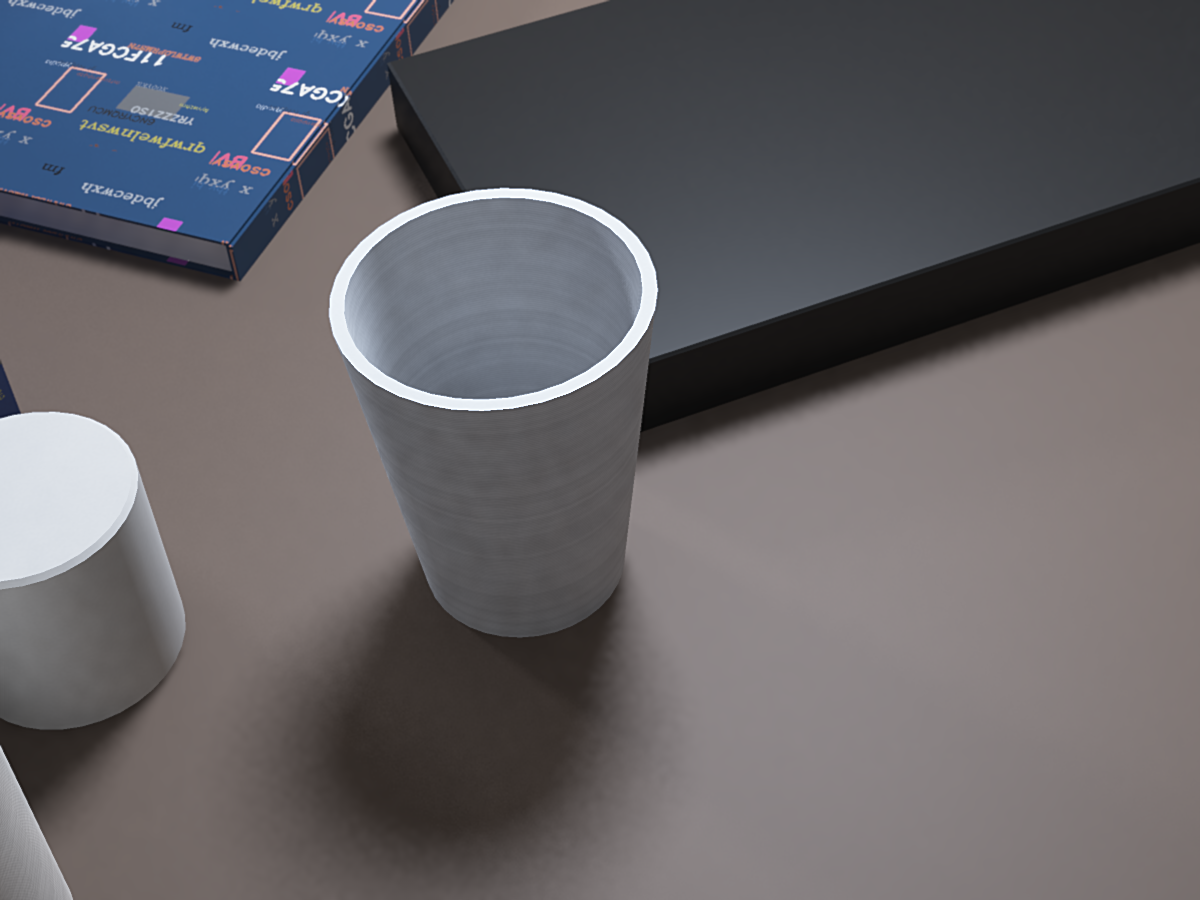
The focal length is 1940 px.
Checking: how far is the cup @ [497, 329] from my camera right now?
(A) 7.9 in
(B) 17.2 in
(B)
Checking: how far is point [203, 116] from my camera right now?
(A) 22.0 in
(B) 6.0 in
(C) 11.5 in
(D) 41.9 in
(A)
Checking: how far is point [993, 182] from my camera right now?
(A) 4.0 in
(B) 6.8 in
(C) 11.6 in
(D) 19.8 in
(D)
